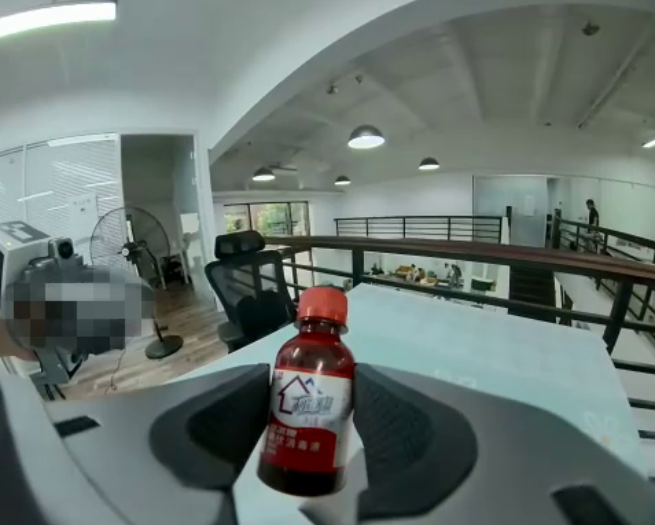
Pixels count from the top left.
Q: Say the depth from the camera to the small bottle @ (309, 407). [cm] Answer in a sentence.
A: The small bottle @ (309, 407) is at a depth of 9.1 cm.
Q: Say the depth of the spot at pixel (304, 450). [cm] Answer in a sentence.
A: The spot at pixel (304, 450) is at a depth of 8.3 cm.
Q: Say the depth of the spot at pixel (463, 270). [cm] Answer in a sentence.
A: The spot at pixel (463, 270) is at a depth of 527.9 cm.
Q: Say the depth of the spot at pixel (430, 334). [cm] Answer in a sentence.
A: The spot at pixel (430, 334) is at a depth of 59.6 cm.
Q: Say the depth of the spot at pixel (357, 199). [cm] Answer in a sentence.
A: The spot at pixel (357, 199) is at a depth of 690.2 cm.
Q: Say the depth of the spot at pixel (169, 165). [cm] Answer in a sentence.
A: The spot at pixel (169, 165) is at a depth of 253.6 cm.
